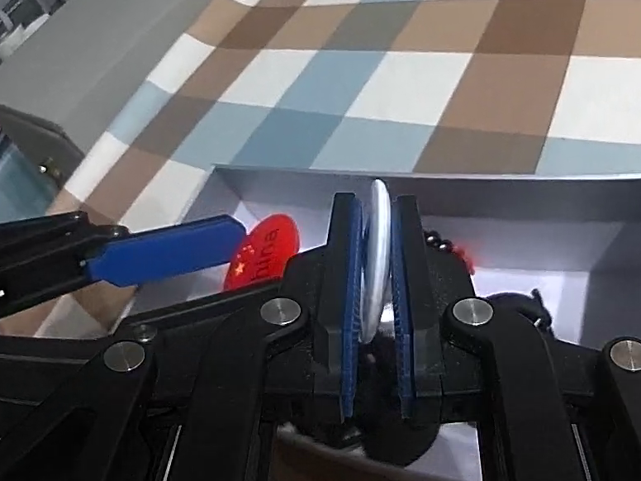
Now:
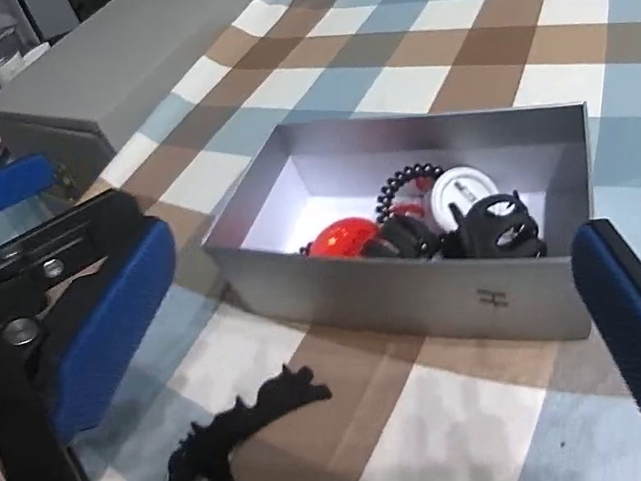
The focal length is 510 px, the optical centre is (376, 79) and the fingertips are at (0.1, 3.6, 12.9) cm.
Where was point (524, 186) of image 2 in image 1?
[562, 266]
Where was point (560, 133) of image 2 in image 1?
[622, 209]
